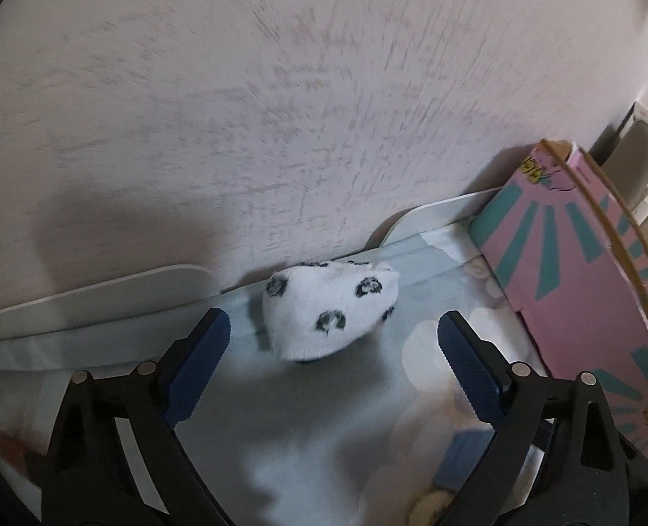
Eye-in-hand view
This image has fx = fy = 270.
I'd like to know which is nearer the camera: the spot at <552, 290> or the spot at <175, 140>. Between the spot at <552, 290> and the spot at <175, 140>, the one that comes first in depth is the spot at <175, 140>.
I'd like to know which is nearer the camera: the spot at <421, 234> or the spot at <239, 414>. Between the spot at <421, 234> and the spot at <239, 414>, the one that comes first in depth is the spot at <239, 414>.
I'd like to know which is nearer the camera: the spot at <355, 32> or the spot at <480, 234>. Between the spot at <355, 32> and the spot at <480, 234>, the one that comes first in depth is the spot at <355, 32>.
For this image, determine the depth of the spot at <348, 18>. In this image, the depth of the spot at <348, 18> is roughly 5.3 cm.
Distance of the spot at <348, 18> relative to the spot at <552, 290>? In the real scene, the spot at <552, 290> and the spot at <348, 18> are separated by 19.6 cm, point to point.
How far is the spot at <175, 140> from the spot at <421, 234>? From the spot at <175, 140> to the spot at <421, 234> it is 16.3 cm.
